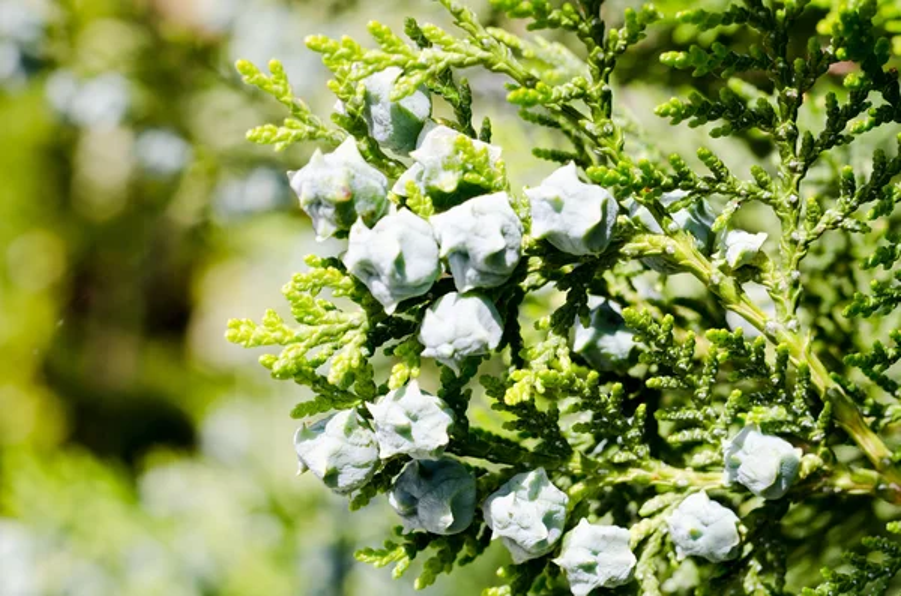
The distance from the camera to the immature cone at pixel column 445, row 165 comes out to 19.1 cm.
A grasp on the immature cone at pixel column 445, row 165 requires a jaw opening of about 1.7 cm.
